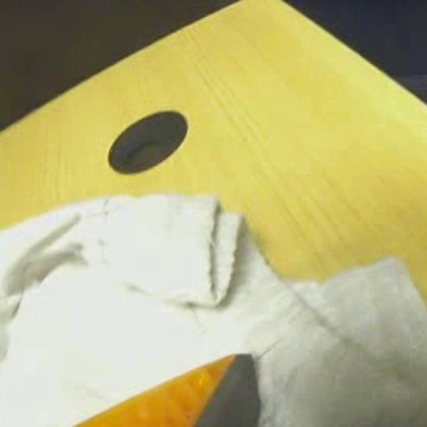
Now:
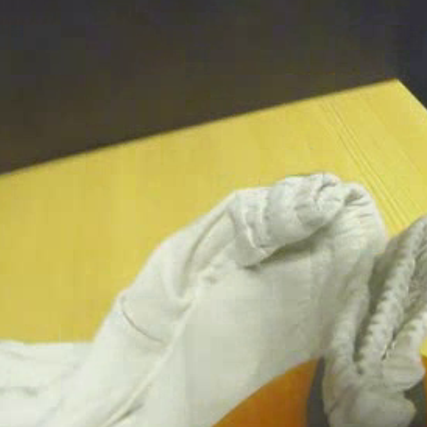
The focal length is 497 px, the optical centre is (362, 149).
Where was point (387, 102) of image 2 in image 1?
[254, 17]
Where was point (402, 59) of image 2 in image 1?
out of view
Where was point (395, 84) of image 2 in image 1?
out of view
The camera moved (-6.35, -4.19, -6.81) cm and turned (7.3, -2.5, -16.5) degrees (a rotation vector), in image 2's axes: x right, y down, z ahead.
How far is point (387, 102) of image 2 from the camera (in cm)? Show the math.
In image 1: (254, 17)
Lens distortion: too large to triangulate
Depth ≈ 47.1 cm
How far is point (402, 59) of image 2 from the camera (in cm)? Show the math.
In image 1: out of view, so can't triangulate
Depth ≈ 46.8 cm
